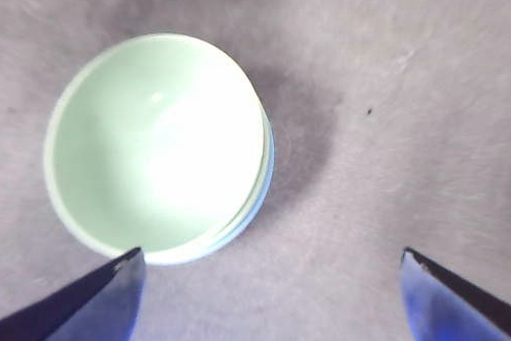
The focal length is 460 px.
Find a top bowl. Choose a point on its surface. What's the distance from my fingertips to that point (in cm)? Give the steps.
Where the fingertips would meet: pixel (273, 259), depth ≈ 13.4 cm
Top bowl: pixel (153, 147), depth ≈ 34.9 cm
Forward = object depth - fingertip depth = 34.9 - 13.4 = 21.5 cm
Right of the fingertips ≈ -9.2 cm
Down from the fingertips ≈ -4.4 cm
Straight-line distance = sqrt(forward^2 + right^2 + down^2) = sqrt(21.5^2 + (-9.2)^2 + (-4.4)^2) = 23.8 cm
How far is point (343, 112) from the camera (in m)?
0.346
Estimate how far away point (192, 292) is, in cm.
33.1
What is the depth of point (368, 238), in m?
0.320
